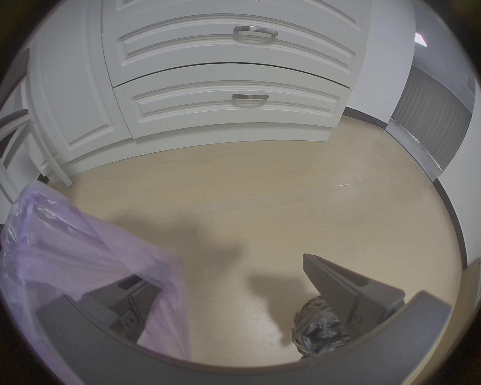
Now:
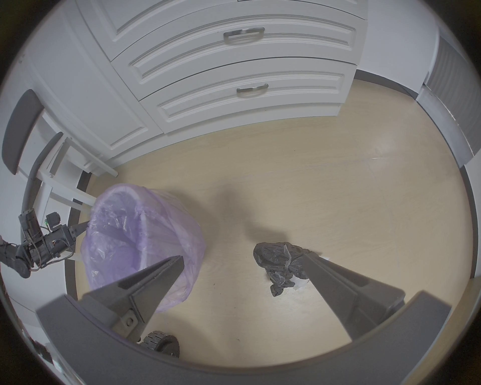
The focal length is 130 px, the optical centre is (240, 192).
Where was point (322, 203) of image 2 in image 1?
[336, 232]
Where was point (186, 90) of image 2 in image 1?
[172, 84]
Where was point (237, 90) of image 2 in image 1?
[233, 95]
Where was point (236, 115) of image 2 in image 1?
[225, 128]
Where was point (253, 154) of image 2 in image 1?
[245, 174]
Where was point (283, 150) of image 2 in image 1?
[281, 171]
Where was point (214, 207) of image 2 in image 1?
[191, 245]
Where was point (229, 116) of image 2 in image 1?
[216, 128]
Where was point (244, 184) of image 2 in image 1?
[235, 211]
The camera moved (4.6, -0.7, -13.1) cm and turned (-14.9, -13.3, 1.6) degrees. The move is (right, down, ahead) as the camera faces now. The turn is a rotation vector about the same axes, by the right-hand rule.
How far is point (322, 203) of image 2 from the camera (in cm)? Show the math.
In image 1: (336, 232)
Lens distortion: too large to triangulate
Estimated depth ~ 35.0 cm
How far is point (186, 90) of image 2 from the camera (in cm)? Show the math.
In image 1: (172, 84)
Lens distortion: too large to triangulate
Estimated depth ~ 34.5 cm
